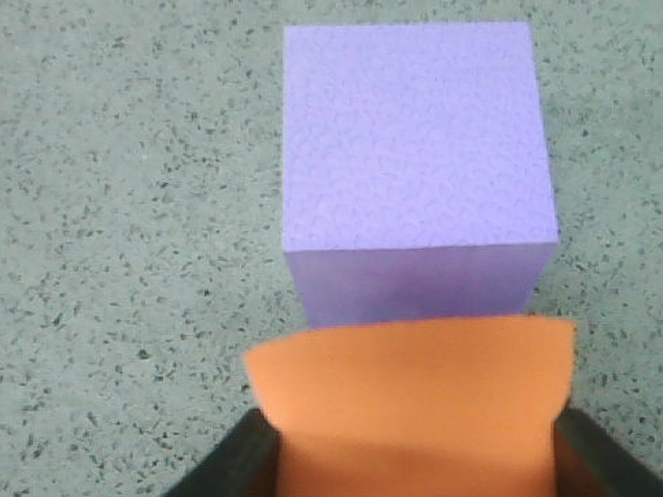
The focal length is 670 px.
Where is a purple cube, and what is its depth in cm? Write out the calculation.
Position in the image: (420, 216)
Opposite edges: (284, 176), (549, 171)
Span in the image = √((549 - 284)² + (176 - 171)²) = 265 px
Real span ≈ 5.9 cm
Distance from the camera = focal length · real span / span in the image = 670 · 5.9 / 265 = 14.9 cm
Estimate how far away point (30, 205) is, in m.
0.213
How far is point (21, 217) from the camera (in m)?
0.211
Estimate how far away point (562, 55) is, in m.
0.239
